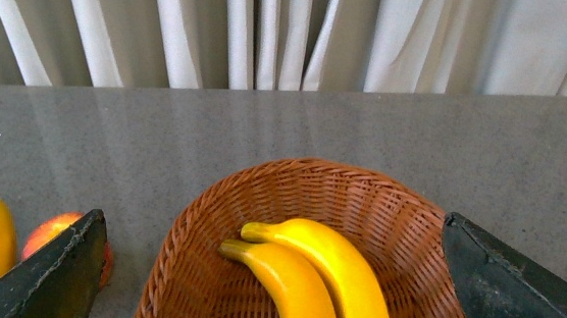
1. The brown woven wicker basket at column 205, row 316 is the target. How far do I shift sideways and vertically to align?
1.4 inches to the left; 8.2 inches down.
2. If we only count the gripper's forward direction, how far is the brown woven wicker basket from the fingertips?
~4.8 inches.
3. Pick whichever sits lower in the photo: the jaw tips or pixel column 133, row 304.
Pixel column 133, row 304.
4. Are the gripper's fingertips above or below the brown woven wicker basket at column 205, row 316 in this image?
Above.
